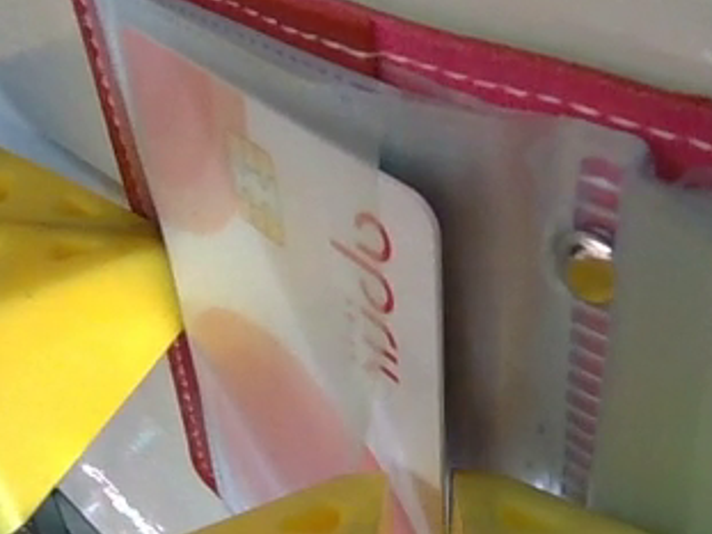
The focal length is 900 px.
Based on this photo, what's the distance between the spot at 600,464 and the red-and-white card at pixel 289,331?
approximately 0.041 meters
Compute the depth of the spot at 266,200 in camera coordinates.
approximately 0.097 meters
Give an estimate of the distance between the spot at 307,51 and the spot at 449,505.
approximately 0.051 meters
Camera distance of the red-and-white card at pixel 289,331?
approximately 0.108 meters
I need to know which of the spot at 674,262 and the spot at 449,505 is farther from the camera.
the spot at 449,505
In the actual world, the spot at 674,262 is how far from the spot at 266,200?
approximately 0.046 meters
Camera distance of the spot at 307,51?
approximately 0.085 meters
